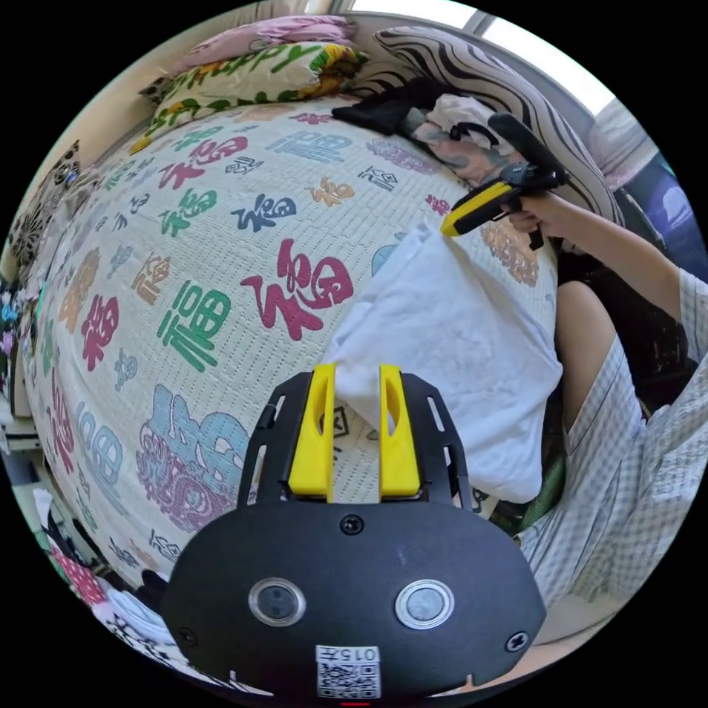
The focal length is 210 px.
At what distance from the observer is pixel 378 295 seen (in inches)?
9.20

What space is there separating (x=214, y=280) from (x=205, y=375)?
4.62 inches

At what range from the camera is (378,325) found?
0.728ft

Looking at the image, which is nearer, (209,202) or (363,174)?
(209,202)

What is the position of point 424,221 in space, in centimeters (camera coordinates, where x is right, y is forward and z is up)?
(11.2, 28.3, 21.2)

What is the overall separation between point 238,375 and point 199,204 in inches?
11.69

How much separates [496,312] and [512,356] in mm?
71

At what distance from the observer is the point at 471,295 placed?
260 mm

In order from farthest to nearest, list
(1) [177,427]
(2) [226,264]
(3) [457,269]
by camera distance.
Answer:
(3) [457,269] > (2) [226,264] > (1) [177,427]

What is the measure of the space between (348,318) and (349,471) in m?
0.169

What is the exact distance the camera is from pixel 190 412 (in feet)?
0.627

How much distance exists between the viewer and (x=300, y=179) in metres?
0.263

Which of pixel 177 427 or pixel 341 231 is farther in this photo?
pixel 341 231

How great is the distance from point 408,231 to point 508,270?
20.5 centimetres

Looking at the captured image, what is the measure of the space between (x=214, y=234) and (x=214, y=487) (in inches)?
12.88

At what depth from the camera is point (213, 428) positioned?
0.193 metres

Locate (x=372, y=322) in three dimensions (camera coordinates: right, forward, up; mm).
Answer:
(20, 222, 34)

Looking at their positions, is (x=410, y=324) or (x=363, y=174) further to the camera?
(x=363, y=174)

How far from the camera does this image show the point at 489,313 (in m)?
0.262

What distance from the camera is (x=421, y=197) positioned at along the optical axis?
0.977ft

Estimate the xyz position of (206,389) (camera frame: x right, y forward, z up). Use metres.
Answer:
(-0.167, 0.199, -0.039)

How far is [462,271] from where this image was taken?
0.870 ft

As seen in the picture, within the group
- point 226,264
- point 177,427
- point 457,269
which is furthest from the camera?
point 457,269
